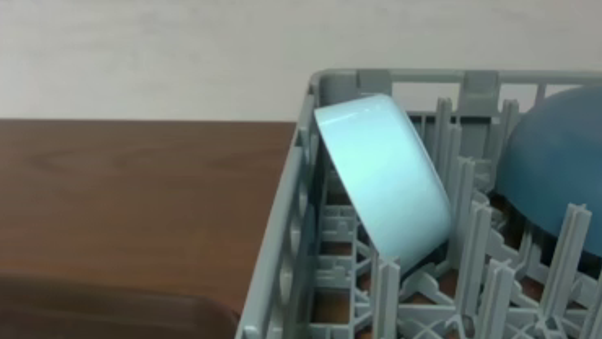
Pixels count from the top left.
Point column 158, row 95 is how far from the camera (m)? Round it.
0.63 meters.

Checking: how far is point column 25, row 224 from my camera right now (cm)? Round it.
46 centimeters.

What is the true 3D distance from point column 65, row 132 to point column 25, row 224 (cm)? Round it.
19 centimeters.

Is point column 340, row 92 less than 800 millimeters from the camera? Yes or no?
Yes.

